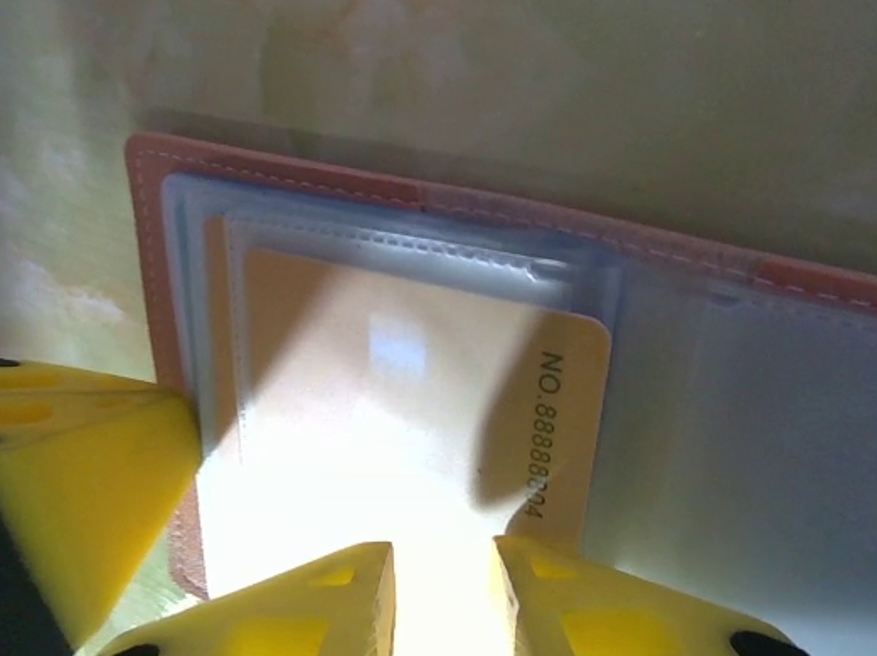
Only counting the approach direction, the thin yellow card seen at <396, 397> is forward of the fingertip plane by 0.018 metres.
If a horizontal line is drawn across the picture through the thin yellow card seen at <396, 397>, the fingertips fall below it.
